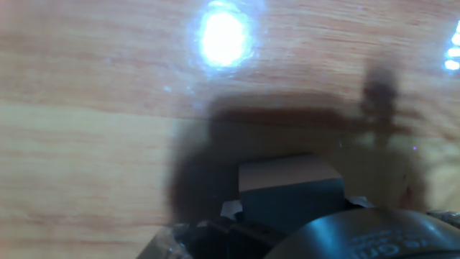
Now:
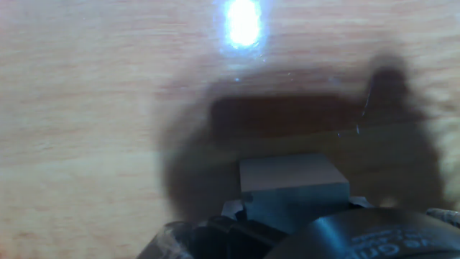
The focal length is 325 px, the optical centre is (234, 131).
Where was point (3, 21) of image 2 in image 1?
out of view
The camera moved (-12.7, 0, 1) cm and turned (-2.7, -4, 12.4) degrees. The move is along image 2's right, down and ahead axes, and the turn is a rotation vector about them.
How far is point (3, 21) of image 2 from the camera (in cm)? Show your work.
In image 1: out of view, so can't triangulate
Depth by eye ≈ 18.3 cm
